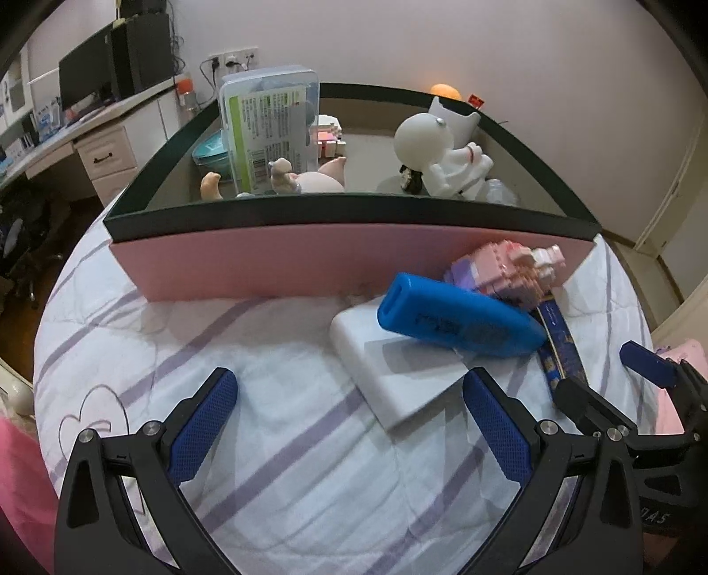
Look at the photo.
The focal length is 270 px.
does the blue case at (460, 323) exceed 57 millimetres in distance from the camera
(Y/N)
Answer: Y
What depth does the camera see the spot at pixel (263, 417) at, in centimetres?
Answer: ~9.8 centimetres
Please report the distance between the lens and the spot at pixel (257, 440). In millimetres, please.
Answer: ~92 millimetres
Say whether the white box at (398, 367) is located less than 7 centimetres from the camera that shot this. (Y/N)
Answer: N
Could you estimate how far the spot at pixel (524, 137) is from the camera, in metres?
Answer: ~1.115 metres
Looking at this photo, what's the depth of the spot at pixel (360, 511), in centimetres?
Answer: ~7.8 centimetres
